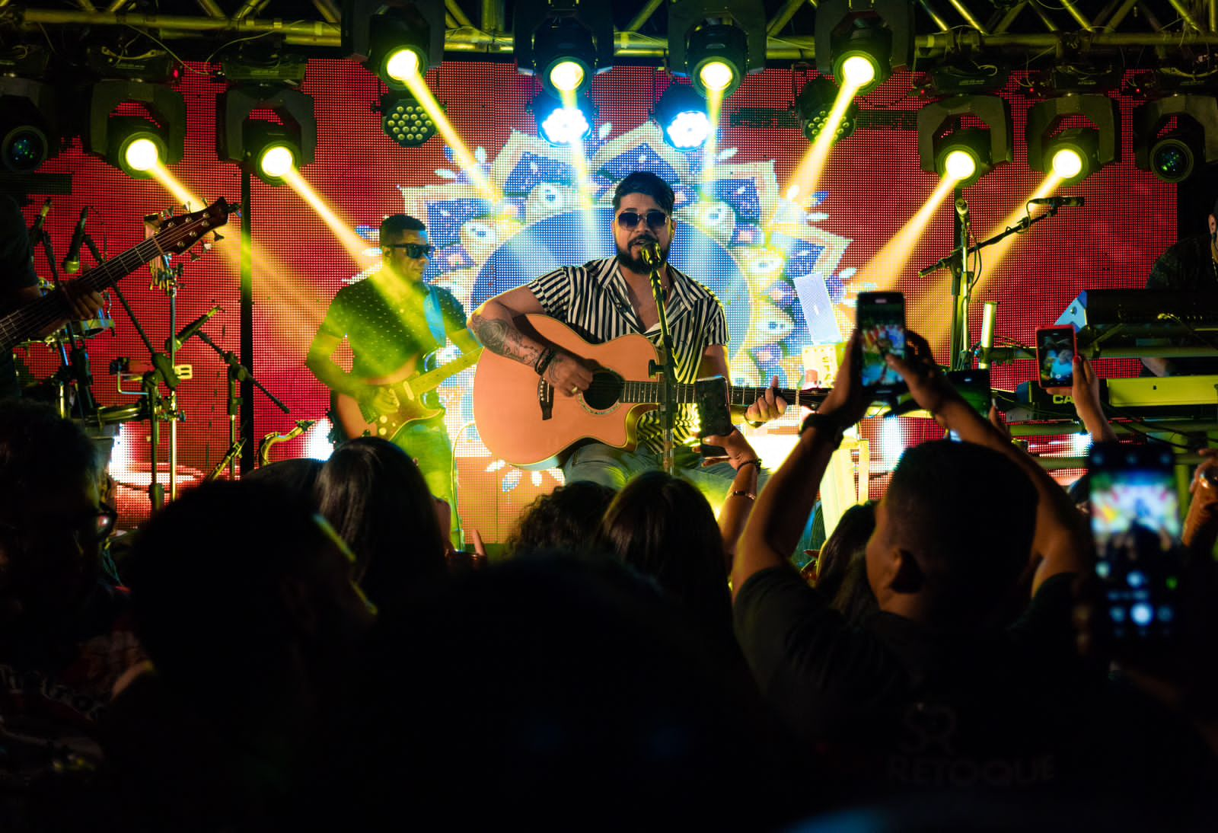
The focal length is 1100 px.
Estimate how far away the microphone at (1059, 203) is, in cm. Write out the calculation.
Edge pixels: (1027, 204), (1085, 199)
True span parallel to the image plane ~ 31.8 cm
Span in the image = sqrt((1085 - 1027)**2 + (204 - 199)**2) = 58 px
Distance = focal length * true span / span in the image = 1100 * 31.8 / 58 = 603.1 cm
